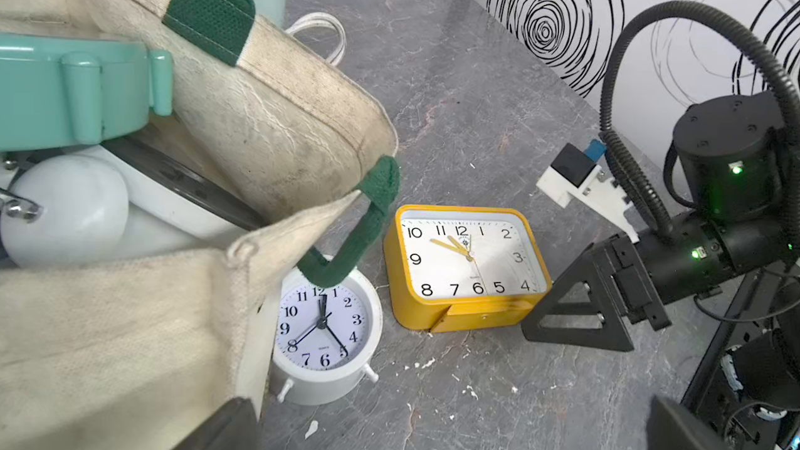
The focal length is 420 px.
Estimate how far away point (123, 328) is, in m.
0.107
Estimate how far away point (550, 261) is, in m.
0.476
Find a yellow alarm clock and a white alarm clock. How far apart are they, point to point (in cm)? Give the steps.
Yellow alarm clock: pixel (463, 254), depth ≈ 40.0 cm
White alarm clock: pixel (328, 319), depth ≈ 31.0 cm
Gap across the image ≈ 10.5 cm
Depth gap = 40.0 - 31.0 = 9.0 cm
Distance = √(gap across the image² + depth gap²) = √(10.5² + 9.0²) = 13.8 cm
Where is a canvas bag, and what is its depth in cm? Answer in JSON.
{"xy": [32, 382], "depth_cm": 10.3}
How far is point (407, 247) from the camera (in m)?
0.382
